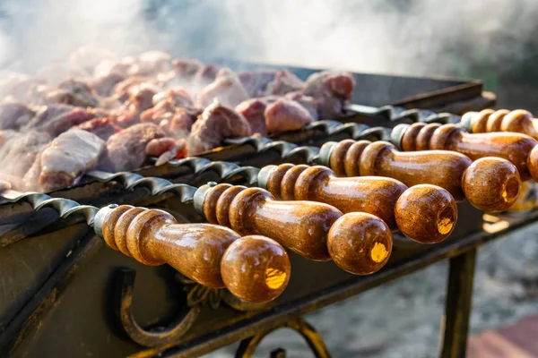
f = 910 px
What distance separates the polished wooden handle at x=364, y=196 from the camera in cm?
The range from the camera to the polished wooden handle at x=364, y=196 is 49.3 cm.

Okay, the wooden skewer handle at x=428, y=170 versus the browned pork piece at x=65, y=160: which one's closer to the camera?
Depth-wise, of the wooden skewer handle at x=428, y=170 and the browned pork piece at x=65, y=160, the nearer is the wooden skewer handle.

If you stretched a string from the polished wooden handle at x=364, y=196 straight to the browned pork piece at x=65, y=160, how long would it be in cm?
A straight line from the polished wooden handle at x=364, y=196 to the browned pork piece at x=65, y=160 would be 31.6 cm long.

